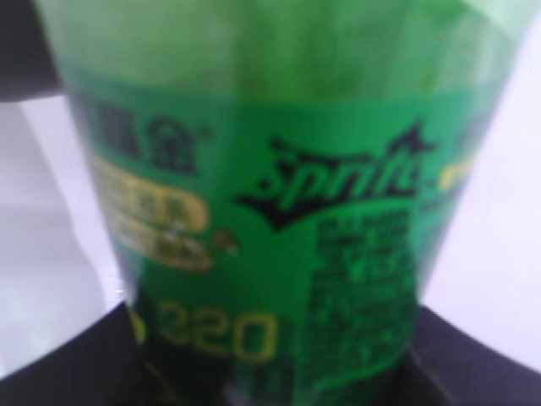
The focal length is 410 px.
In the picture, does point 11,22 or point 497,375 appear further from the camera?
point 11,22

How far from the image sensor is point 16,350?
17.0 cm

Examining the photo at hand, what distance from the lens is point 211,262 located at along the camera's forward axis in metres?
0.06

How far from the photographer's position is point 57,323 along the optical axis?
0.633 ft

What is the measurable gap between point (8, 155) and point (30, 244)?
0.127 ft

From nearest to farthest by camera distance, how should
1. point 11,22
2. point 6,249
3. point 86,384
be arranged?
point 86,384 < point 11,22 < point 6,249

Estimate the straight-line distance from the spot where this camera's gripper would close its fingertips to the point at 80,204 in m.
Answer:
0.13

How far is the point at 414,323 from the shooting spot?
0.08m

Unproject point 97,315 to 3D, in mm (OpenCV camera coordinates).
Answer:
(-92, 67, 219)

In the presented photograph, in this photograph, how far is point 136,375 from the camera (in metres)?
0.06

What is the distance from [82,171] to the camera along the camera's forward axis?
20.6cm

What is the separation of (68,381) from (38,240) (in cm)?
14.3

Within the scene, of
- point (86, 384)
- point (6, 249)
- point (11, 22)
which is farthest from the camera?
point (6, 249)

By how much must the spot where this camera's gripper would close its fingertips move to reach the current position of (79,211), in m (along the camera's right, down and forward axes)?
(-0.093, -0.014, 0.084)

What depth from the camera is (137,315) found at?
7.9cm

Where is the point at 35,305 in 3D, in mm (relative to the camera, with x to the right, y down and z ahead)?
(-103, 51, 181)

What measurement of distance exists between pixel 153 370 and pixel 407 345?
4.2 cm

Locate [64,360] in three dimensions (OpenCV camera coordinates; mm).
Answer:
(-33, 28, 67)

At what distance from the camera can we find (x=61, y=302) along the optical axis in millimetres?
195

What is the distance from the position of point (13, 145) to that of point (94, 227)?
0.06m

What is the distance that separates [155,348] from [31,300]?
0.457 ft

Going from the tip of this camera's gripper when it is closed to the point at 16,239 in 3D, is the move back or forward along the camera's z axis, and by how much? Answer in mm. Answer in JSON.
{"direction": "forward", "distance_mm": 52}

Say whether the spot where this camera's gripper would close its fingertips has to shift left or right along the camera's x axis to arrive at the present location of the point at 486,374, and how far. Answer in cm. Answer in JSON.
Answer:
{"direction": "right", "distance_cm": 3.2}

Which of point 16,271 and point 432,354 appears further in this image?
point 16,271

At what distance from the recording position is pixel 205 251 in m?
0.06

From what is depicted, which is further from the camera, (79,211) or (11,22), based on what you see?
(79,211)

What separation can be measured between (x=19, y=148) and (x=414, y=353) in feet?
0.57
